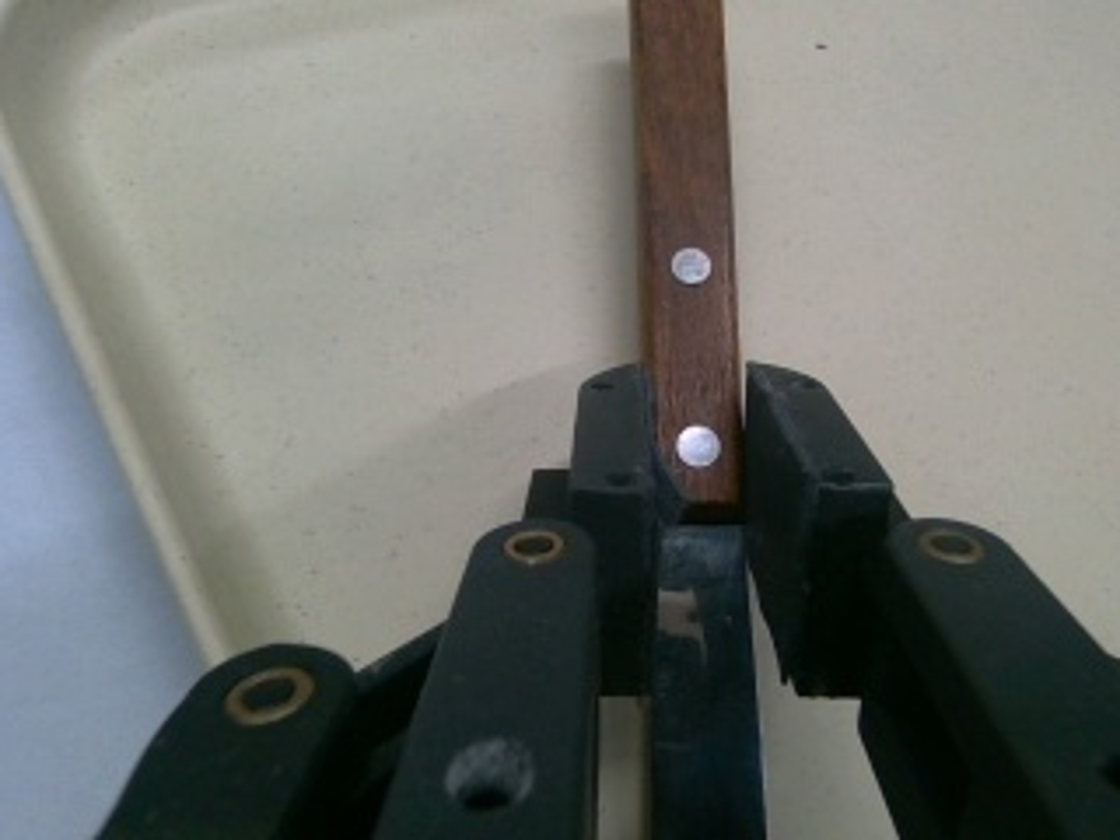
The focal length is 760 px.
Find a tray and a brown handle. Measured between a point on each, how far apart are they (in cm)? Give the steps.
Tray: pixel (316, 176), depth ~ 12.2 cm
Brown handle: pixel (677, 64), depth ~ 10.8 cm
Gap across the image ~ 5.8 cm
Depth gap = 12.2 - 10.8 = 1.4 cm
Straight-line distance = sqrt(gap across the image**2 + depth gap**2) = sqrt(5.8**2 + 1.4**2) = 6.0 cm
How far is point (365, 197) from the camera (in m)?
0.122
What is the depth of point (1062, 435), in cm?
13.7
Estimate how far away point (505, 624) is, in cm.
6.2
